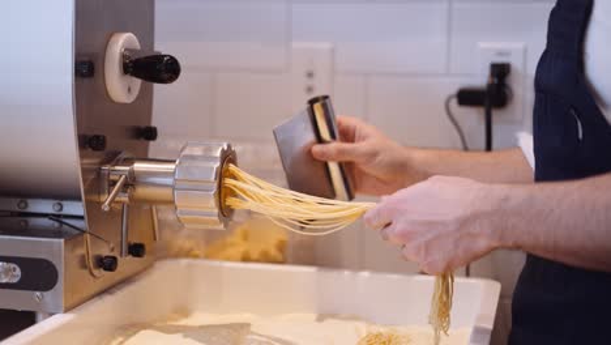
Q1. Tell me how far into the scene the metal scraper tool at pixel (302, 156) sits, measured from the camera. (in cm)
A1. 155 cm

